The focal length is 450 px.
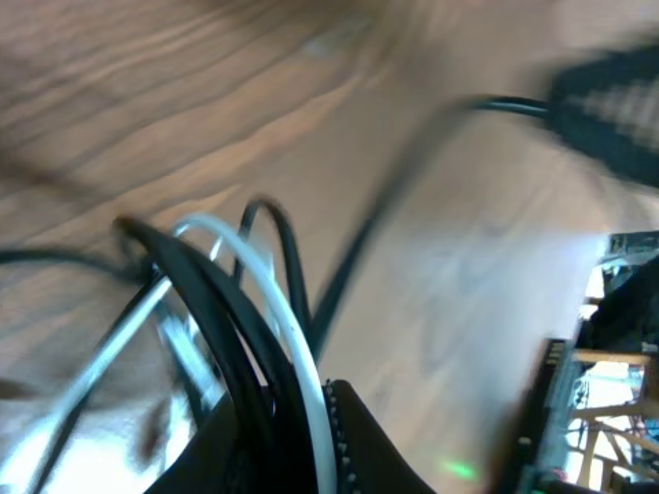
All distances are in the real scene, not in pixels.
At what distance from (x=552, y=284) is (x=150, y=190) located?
0.543m

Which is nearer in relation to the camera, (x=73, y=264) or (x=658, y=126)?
(x=658, y=126)

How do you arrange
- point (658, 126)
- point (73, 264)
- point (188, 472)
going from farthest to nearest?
1. point (73, 264)
2. point (658, 126)
3. point (188, 472)

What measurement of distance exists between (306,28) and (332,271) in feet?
0.532

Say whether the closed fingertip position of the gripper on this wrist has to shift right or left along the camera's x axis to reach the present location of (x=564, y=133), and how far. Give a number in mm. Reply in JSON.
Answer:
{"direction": "right", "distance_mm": 77}

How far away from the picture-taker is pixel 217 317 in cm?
8.4

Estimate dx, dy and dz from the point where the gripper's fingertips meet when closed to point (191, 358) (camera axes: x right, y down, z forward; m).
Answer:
(-0.058, 0.020, 0.116)

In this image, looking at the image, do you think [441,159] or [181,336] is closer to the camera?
[181,336]

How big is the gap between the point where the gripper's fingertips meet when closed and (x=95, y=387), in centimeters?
13.2

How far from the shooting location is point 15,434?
0.530ft

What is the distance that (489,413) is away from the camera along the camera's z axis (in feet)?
1.475

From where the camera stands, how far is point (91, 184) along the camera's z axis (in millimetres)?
188

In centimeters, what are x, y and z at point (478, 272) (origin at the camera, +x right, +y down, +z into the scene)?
(14.4, 2.5, 45.1)

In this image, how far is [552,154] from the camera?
634 millimetres

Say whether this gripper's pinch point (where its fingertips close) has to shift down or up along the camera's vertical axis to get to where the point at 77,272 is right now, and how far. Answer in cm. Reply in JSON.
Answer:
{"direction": "up", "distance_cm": 2.3}

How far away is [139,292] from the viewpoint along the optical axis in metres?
0.202

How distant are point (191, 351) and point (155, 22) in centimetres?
16.5

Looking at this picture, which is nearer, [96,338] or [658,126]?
[658,126]

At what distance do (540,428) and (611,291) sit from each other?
5.454 feet

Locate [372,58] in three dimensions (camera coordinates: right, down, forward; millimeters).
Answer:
(32, -145, 347)

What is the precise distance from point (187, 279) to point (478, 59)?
18.92 inches

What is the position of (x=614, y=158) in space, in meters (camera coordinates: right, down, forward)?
(0.080, -0.025, 0.133)

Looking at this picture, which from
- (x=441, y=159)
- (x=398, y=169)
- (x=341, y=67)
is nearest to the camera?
(x=341, y=67)

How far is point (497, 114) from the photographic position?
0.509m

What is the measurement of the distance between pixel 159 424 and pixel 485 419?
13.48 inches

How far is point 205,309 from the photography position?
84mm

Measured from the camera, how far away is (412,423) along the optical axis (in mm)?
356
